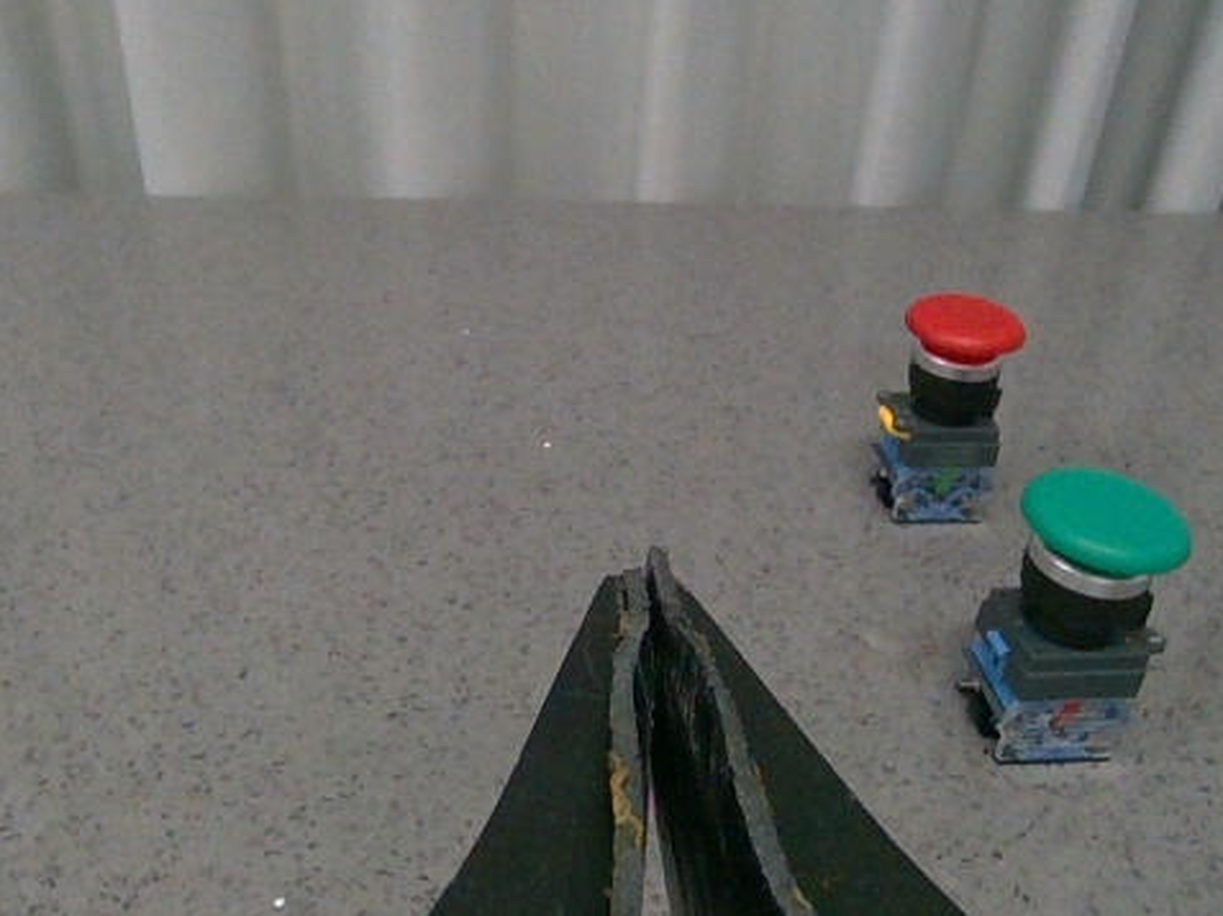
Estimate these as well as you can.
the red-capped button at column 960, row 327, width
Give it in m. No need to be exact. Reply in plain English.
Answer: The width of the red-capped button at column 960, row 327 is 0.04 m.
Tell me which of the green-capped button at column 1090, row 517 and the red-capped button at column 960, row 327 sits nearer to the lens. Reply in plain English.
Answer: Comparing how far the green-capped button at column 1090, row 517 and the red-capped button at column 960, row 327 are from the camera, the nearer is the green-capped button.
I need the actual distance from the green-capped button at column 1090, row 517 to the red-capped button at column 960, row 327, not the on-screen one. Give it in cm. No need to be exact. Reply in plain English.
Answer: The green-capped button at column 1090, row 517 and the red-capped button at column 960, row 327 are 10 cm apart.
